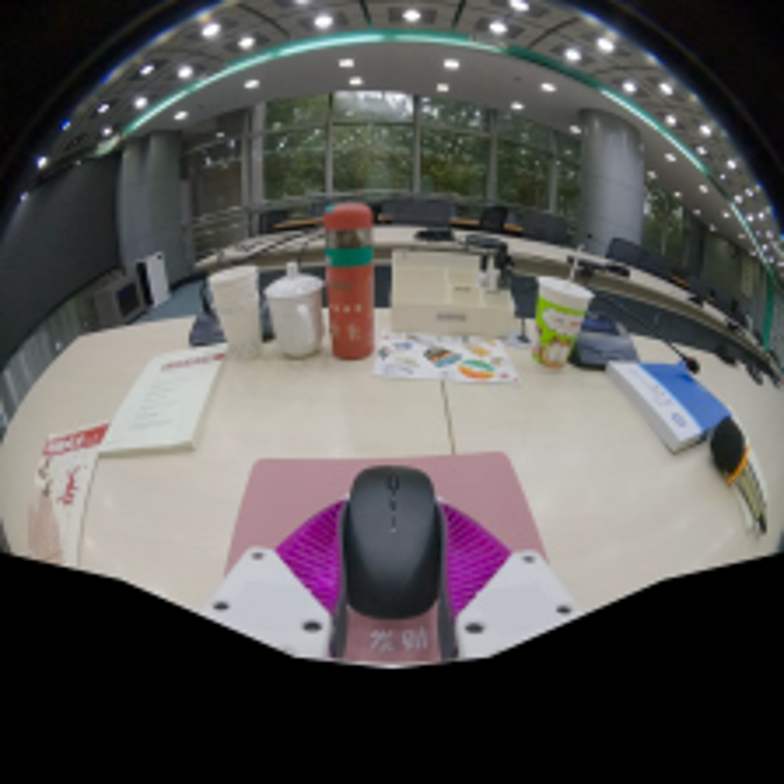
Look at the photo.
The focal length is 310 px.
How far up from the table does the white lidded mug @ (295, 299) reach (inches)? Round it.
It stands 5 inches high.
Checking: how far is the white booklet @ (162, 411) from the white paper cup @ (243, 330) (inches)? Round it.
The distance is about 7 inches.
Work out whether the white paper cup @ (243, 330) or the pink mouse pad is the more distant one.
That would be the white paper cup.
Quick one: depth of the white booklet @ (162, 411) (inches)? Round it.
13 inches, roughly.
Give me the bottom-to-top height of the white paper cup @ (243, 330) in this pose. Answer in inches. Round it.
It stands 3 inches high.
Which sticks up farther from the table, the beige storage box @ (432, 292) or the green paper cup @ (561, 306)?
The green paper cup is taller.
